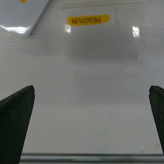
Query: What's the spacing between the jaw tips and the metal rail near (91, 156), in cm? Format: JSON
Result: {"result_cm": 17.4}
